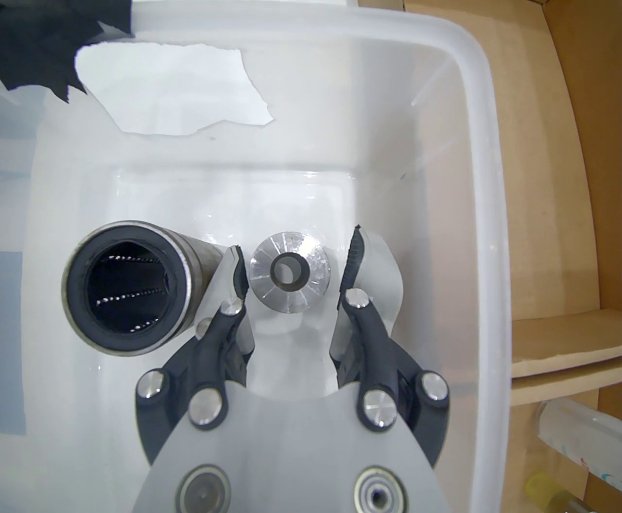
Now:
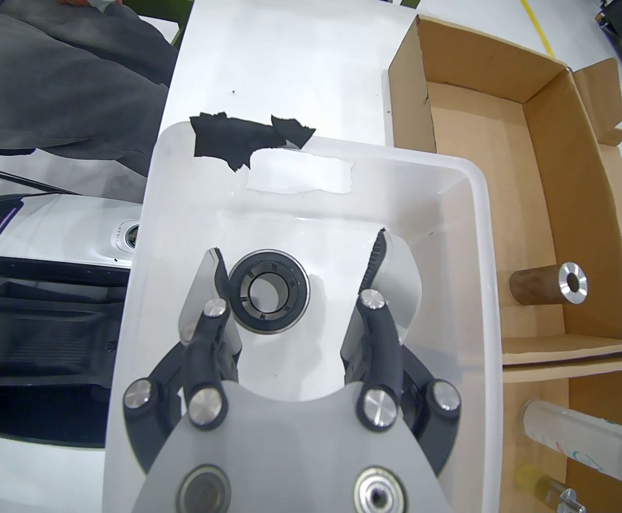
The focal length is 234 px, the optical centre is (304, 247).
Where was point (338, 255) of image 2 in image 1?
[284, 221]
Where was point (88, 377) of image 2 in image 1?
hidden
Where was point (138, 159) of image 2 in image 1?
hidden
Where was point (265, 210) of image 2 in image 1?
[177, 166]
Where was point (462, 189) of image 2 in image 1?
[448, 84]
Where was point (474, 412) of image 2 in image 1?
[457, 473]
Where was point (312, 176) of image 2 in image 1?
[194, 94]
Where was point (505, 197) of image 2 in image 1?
[525, 127]
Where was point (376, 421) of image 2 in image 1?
on the gripper
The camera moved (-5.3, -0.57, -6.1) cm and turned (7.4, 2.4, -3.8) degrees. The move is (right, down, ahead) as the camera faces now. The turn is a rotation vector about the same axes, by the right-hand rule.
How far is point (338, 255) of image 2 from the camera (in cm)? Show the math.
Match in image 1: (284, 221)
Lens distortion: small
With the camera's turn undone = (284, 221) rotated by (-7.4, -2.4, 3.8) degrees = (275, 250)
Parallax in x = 275 - 338 = -63 px
Pixels from centre = 275 - 304 = -29 px
Depth = (focal length * move right - pixels from centre * move ahead) / parallax = (234 * (-5.3) - (-29) * (-6.1)) / (-63) = (-1240.2 - 176.9) / (-63) = -1417.1 / (-63) = 22.5 cm
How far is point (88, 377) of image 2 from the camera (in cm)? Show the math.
Match in image 1: hidden, so can't triangulate
Depth: about 43.2 cm
